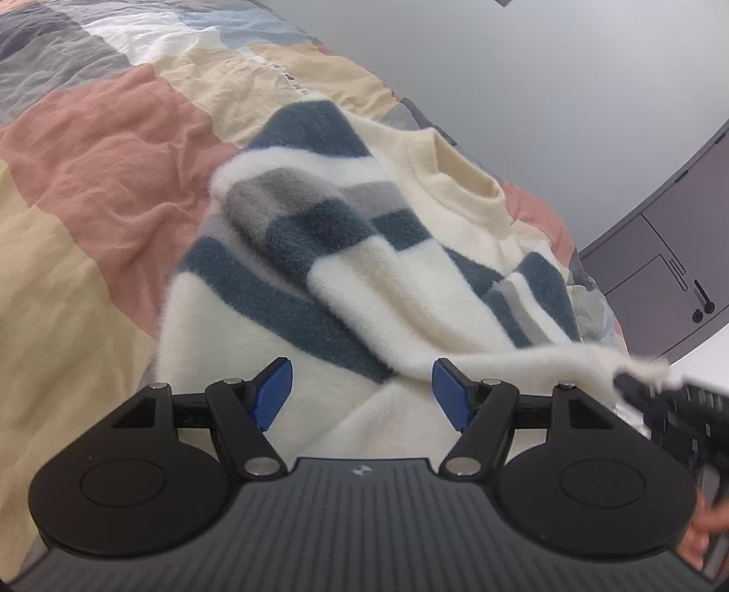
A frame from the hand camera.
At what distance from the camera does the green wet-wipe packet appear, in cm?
no green wet-wipe packet in this image
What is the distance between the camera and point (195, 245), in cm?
17.7
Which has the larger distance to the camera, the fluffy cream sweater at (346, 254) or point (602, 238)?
point (602, 238)
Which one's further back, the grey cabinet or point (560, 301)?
grey cabinet
